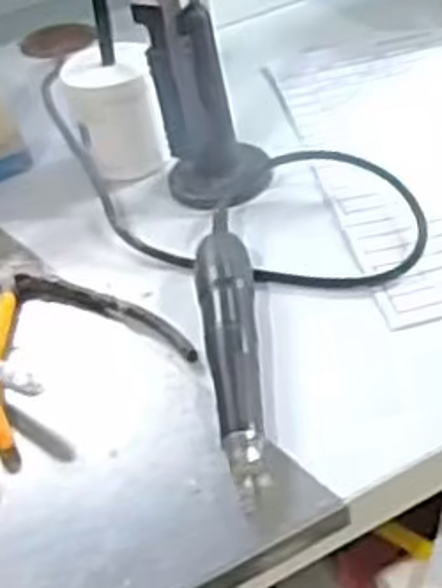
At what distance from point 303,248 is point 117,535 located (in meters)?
0.196

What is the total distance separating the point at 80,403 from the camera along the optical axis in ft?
1.609

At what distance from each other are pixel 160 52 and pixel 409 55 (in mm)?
245

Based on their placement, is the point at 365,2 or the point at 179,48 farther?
the point at 365,2

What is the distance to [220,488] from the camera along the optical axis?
17.13 inches

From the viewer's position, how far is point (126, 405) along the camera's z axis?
0.486 metres

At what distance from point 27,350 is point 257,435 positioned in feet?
0.490

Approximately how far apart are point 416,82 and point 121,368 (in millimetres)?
319

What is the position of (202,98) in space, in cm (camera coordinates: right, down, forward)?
(-1.0, -10.8, 57.3)

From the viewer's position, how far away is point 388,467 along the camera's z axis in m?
0.432

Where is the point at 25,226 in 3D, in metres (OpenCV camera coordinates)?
(-0.112, -0.039, 0.617)

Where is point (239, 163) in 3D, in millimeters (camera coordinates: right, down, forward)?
(11, -76, 607)

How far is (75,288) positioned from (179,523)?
0.543 ft

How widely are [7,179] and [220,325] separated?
0.238m

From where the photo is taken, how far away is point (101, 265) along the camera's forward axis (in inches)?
22.50

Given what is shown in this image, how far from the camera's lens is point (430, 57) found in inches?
28.34

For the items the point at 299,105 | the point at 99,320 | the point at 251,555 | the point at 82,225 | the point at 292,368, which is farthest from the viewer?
the point at 299,105

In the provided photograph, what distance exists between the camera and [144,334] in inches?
20.48

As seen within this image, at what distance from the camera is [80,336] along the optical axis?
534 mm

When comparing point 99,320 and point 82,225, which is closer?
point 99,320

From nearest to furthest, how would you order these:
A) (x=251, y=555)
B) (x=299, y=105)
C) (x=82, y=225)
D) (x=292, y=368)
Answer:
(x=251, y=555) → (x=292, y=368) → (x=82, y=225) → (x=299, y=105)

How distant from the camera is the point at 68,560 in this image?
1.385ft

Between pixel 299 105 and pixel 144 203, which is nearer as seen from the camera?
pixel 144 203
